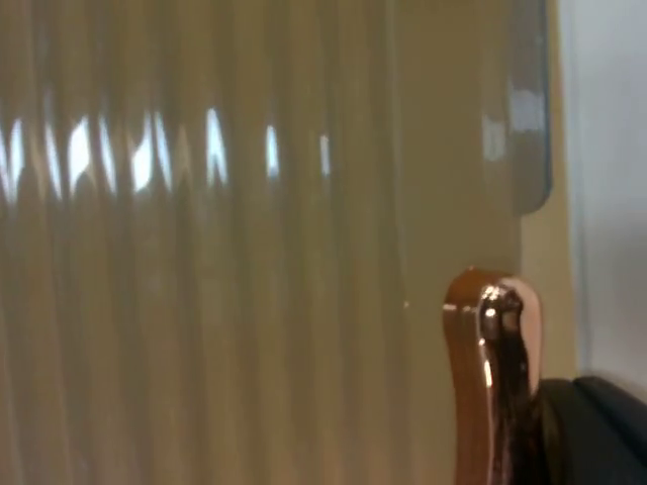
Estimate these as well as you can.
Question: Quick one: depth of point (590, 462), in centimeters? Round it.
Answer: 9

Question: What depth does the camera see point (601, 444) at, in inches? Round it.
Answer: 4

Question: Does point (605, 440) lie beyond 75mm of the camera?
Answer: Yes.

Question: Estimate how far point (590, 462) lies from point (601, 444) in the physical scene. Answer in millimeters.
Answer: 5

